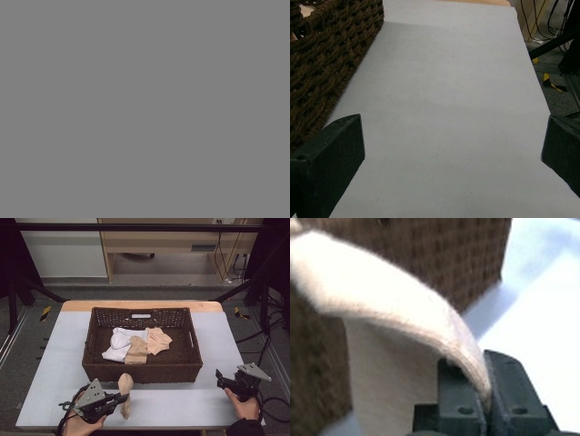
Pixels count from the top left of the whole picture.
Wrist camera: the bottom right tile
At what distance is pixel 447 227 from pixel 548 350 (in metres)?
0.126

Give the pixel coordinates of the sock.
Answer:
(398, 298)

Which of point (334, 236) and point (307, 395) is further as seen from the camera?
point (307, 395)

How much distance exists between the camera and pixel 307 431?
210 mm

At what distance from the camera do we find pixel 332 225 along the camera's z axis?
16.2cm

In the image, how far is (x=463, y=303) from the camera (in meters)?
0.315

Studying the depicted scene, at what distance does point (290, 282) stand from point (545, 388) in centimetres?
18.6

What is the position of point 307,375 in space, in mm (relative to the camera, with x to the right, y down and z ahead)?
(-62, 24, 189)

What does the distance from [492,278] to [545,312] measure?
5.4 cm

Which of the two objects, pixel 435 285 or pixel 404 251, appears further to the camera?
pixel 435 285

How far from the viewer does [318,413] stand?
8.28 inches

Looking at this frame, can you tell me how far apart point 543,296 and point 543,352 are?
0.256ft

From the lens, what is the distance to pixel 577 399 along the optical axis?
0.868 feet

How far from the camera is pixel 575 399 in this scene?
0.265 metres

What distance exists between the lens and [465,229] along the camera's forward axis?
263mm

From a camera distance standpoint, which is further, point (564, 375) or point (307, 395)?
point (564, 375)

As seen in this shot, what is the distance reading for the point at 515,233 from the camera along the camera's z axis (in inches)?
18.01

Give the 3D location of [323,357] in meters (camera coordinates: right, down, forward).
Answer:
(-0.055, 0.015, 0.192)
